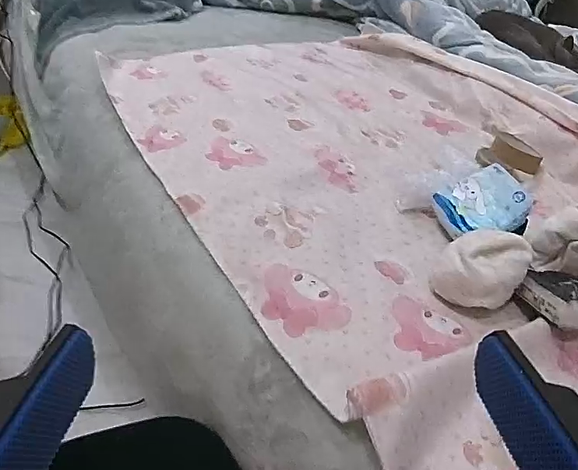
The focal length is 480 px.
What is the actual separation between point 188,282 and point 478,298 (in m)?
0.224

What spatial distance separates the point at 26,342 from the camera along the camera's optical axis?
0.764 m

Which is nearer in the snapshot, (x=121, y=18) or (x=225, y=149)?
(x=225, y=149)

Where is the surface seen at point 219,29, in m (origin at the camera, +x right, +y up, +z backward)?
(-0.142, 0.417, -0.907)

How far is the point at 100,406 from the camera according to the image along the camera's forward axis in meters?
0.690

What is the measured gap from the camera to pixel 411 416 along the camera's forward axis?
0.765ft

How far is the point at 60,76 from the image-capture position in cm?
77.7

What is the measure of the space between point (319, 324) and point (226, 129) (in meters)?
0.285

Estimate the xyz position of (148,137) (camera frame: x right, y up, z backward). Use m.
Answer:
(-0.157, 0.107, -0.510)

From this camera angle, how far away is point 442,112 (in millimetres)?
608

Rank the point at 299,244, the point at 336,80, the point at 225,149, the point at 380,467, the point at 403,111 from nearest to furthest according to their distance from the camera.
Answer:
the point at 380,467 < the point at 299,244 < the point at 225,149 < the point at 403,111 < the point at 336,80

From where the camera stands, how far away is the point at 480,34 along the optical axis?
2.402 ft

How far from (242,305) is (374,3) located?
838 millimetres

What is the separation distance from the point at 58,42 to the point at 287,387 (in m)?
0.897

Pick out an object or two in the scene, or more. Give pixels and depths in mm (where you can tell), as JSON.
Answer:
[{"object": "cable", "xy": [48, 242]}, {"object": "bed", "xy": [161, 258], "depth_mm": 422}]

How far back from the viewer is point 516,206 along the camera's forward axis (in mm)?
360

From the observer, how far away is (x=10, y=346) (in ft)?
2.469

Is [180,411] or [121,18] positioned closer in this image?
[180,411]
